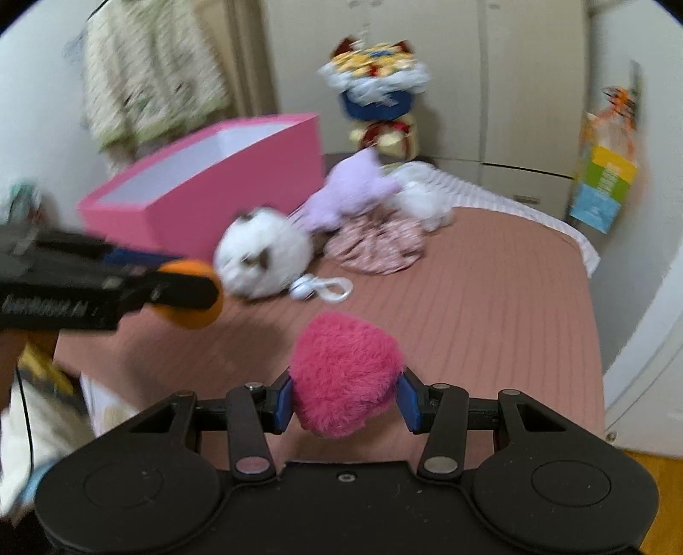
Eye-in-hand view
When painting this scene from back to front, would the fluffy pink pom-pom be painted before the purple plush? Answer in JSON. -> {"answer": "no"}
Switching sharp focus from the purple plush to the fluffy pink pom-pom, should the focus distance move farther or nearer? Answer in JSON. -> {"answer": "nearer"}
